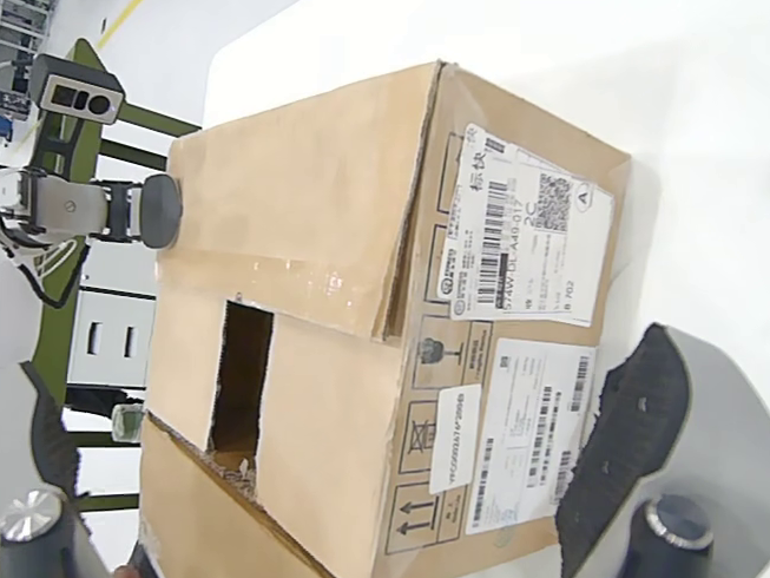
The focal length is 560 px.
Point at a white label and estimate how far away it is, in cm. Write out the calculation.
Pixel: (539, 382)
Opposite edges: (516, 522), (547, 343)
Size in the image = sqrt((547 - 516)^2 + (522 - 343)^2) = 182 px
Real size: about 9.9 cm
Distance from the camera = focal length * real size / size in the image = 560 * 9.9 / 182 = 30.5 cm
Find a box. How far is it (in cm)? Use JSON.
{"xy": [387, 265], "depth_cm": 23.7}
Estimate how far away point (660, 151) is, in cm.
31.1
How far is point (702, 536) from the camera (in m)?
0.066
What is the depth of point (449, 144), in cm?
23.0
